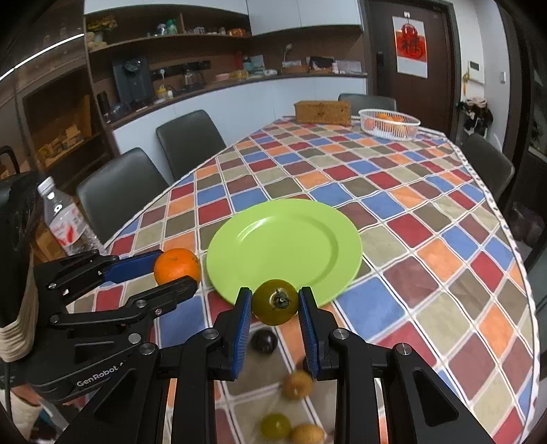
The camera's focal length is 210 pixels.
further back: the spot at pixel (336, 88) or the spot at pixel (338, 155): The spot at pixel (336, 88)
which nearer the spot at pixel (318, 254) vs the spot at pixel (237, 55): The spot at pixel (318, 254)
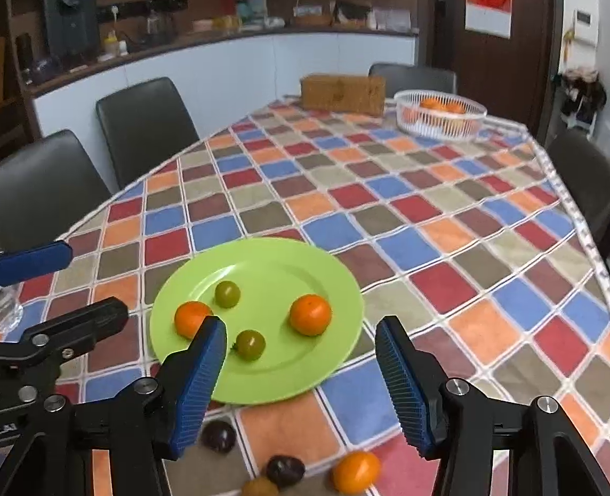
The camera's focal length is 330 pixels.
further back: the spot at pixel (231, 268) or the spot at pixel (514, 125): The spot at pixel (514, 125)
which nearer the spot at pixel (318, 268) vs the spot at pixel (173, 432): The spot at pixel (173, 432)
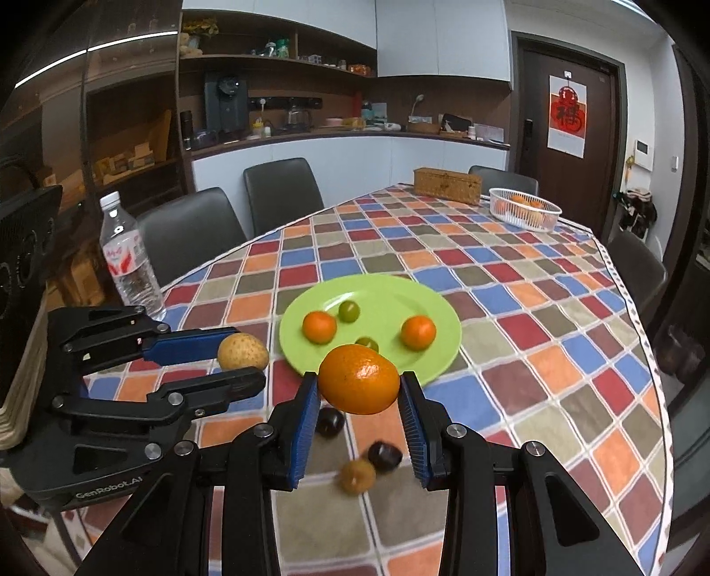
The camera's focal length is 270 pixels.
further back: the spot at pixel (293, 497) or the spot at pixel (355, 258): The spot at pixel (355, 258)
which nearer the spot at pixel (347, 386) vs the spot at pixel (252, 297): The spot at pixel (347, 386)
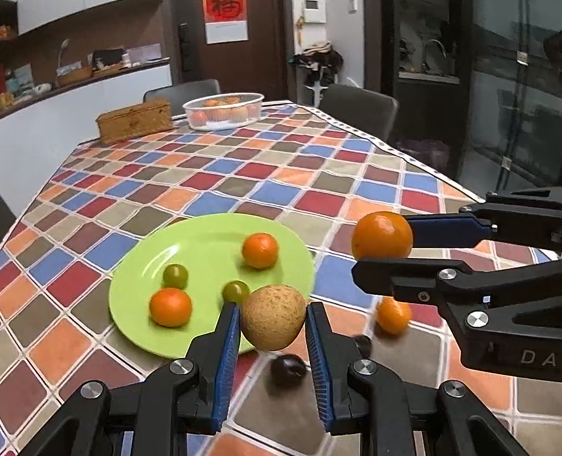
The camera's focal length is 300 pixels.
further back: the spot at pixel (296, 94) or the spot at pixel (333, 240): The spot at pixel (296, 94)
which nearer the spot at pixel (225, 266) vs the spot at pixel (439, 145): The spot at pixel (225, 266)
